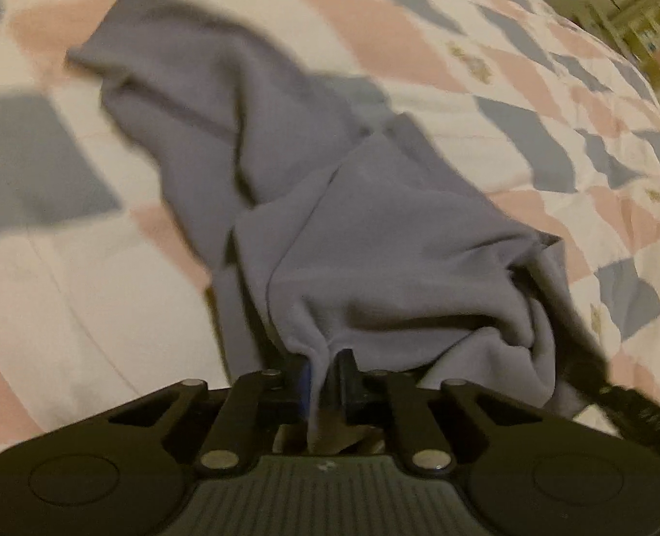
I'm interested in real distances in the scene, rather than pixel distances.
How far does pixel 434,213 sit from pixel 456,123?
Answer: about 189 millimeters
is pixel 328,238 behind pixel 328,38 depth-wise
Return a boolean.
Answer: false
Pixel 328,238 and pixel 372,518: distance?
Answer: about 156 millimeters
